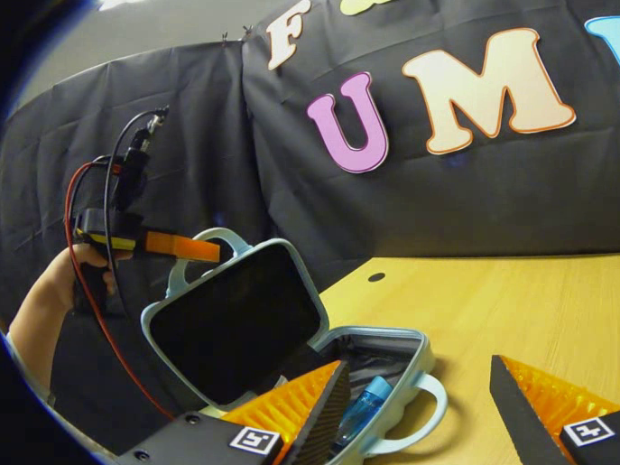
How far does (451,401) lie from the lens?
31.4 cm

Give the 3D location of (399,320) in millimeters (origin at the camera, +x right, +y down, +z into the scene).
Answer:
(182, 214, 573)

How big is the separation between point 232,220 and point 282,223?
198mm

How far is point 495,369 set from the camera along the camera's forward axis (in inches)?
4.40

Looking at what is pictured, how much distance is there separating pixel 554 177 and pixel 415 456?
25.84 inches

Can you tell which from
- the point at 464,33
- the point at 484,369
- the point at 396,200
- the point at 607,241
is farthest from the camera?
the point at 396,200

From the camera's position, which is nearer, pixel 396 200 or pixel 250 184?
pixel 396 200

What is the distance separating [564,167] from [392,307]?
54.3 cm

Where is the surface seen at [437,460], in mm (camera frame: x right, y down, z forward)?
(119, 325, 229)

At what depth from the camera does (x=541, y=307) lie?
0.39 meters

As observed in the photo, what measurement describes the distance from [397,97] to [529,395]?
768 mm

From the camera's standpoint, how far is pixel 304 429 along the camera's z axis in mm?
87

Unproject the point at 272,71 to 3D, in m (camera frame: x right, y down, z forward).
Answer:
(-0.210, -0.706, 0.998)

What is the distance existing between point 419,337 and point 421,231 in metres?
0.44

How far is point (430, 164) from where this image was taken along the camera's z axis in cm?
66.1

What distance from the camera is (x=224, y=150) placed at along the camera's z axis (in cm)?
108.5

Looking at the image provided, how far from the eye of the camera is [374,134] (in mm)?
736

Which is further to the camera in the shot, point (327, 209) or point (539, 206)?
point (327, 209)

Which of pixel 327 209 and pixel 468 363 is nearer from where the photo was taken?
pixel 468 363

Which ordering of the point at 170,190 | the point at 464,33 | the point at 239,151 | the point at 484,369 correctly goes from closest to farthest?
1. the point at 484,369
2. the point at 464,33
3. the point at 170,190
4. the point at 239,151

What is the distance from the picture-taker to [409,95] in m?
0.64

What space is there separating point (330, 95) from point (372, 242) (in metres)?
0.55

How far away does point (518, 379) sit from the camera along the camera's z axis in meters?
0.09
